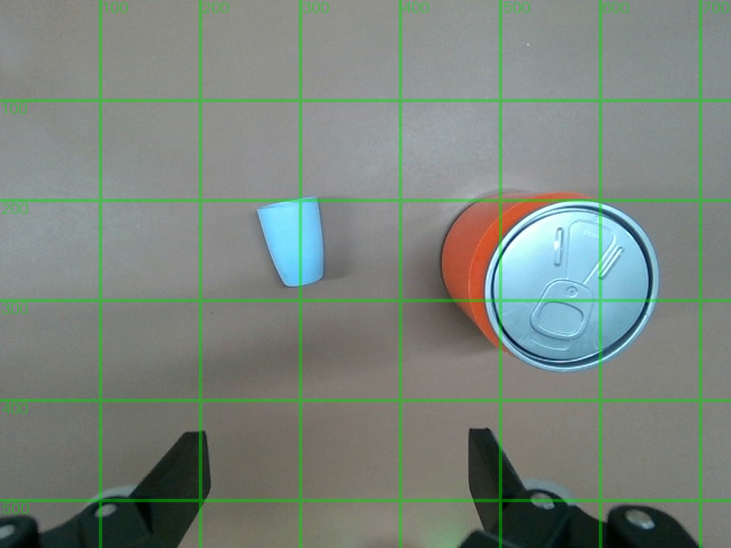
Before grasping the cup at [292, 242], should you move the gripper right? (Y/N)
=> N
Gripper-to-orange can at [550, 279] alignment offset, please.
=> That's 0.189 m right and 0.025 m up.
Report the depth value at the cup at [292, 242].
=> Roughly 0.553 m from the viewpoint.
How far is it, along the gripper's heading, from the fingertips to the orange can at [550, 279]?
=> The orange can at [550, 279] is 0.266 m ahead.
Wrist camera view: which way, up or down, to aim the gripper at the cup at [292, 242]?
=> It has to go up to point at the cup at [292, 242].
